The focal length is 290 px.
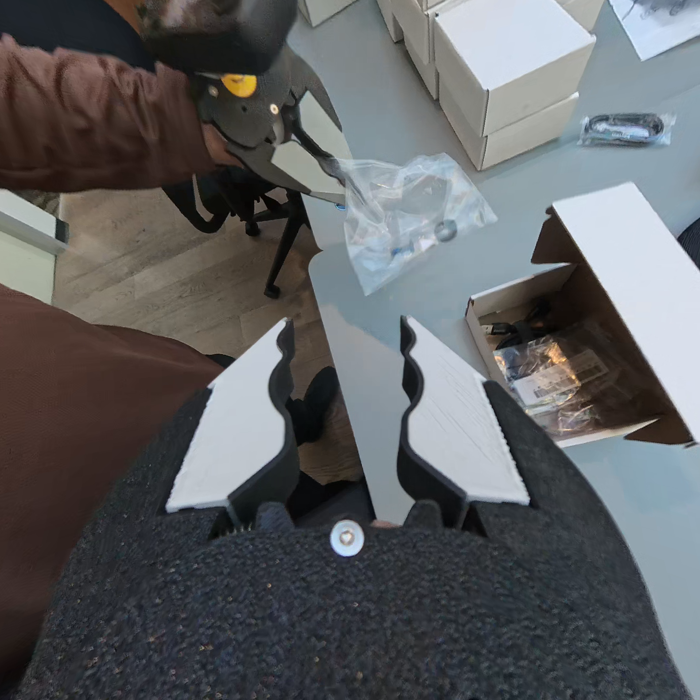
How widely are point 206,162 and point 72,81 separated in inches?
3.68

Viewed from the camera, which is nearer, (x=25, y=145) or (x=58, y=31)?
(x=25, y=145)

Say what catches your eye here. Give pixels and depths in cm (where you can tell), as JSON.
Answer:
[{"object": "open white cardboard box", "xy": [606, 310]}, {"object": "bagged black cable", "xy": [625, 128]}, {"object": "printed sheet", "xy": [659, 22], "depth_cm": 38.4}]

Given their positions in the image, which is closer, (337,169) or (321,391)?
(337,169)

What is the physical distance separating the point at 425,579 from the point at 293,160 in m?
0.28

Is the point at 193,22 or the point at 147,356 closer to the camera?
the point at 193,22

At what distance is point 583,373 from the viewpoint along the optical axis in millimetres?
270

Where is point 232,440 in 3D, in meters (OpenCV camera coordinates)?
(-0.030, 0.023, 0.074)

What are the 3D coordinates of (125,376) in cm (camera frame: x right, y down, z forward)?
(-17.6, 2.1, 23.0)

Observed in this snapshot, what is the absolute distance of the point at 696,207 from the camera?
1.023 ft

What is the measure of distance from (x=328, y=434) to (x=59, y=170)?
3.271 feet

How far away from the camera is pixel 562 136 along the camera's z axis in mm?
382

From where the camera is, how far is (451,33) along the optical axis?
34.1 centimetres

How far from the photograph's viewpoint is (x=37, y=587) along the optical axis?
0.14 metres

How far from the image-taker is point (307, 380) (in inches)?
46.80

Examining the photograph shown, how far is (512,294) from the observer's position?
1.003ft

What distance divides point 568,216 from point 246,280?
1.40 meters

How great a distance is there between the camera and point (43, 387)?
0.581ft
